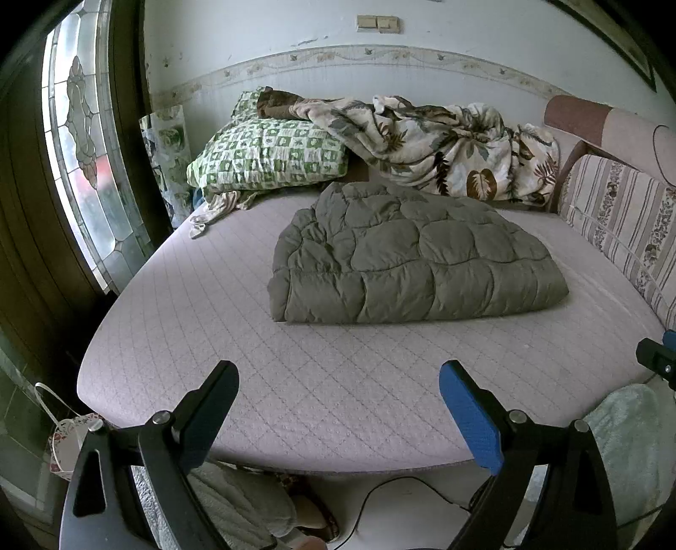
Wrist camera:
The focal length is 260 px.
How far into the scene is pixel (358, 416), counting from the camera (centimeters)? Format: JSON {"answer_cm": 26.1}
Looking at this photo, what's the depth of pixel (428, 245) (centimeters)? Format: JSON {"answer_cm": 33.6}
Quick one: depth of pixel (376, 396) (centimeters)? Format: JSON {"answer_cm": 27.7}
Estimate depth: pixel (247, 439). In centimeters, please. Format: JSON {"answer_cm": 24.5}
